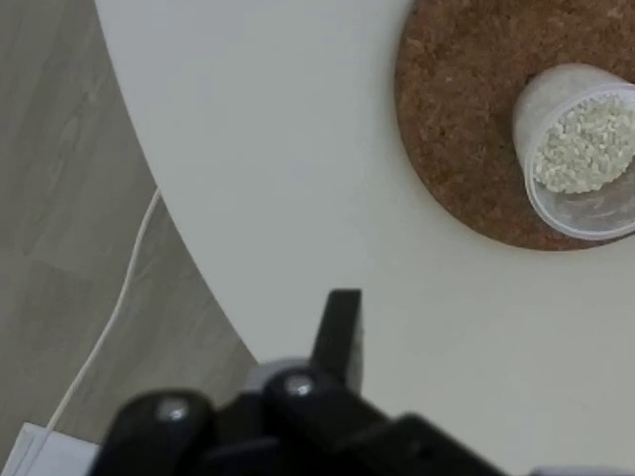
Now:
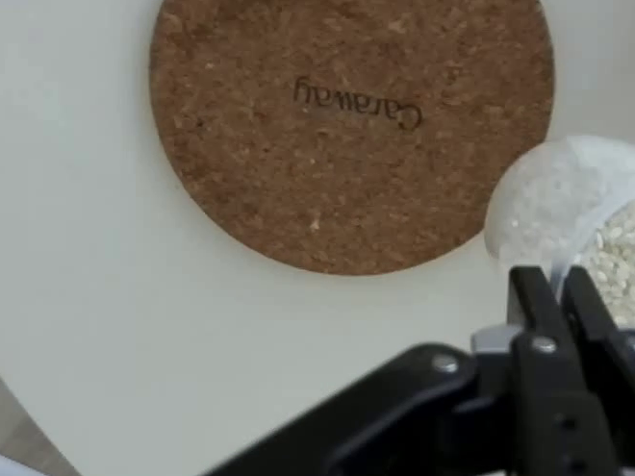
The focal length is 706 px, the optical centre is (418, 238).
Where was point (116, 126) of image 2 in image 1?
[366, 148]
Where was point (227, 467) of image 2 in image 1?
on the gripper
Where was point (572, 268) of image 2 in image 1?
moved
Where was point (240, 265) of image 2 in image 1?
[477, 255]
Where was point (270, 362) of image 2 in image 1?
[507, 339]
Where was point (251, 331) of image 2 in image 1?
[489, 313]
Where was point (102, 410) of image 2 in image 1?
hidden
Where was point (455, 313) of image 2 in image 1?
out of view
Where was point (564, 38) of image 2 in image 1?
out of view
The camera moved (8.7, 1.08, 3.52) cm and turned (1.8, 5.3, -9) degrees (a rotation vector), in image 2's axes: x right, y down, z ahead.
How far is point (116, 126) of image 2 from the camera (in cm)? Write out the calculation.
Match in image 1: (366, 148)
Lens distortion: small
With the camera's turn undone = (366, 148) rotated by (-1.8, -5.3, 9) degrees = (313, 157)
Parallax in x = 313 - 116 = 197 px
Pixels from centre = 313 - 418 = -105 px
Depth = (focal length * move right - pixels from centre * move ahead) / parallax = (706 * 8.7 - (-105) * 3.52) / 197 = (6142.2 - (-369.6)) / 197 = 6511.8 / 197 = 33.1 cm
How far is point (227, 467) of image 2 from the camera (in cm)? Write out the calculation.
Match in image 1: it moves with the camera, so can't triangulate
Estimated depth ≈ 9.4 cm
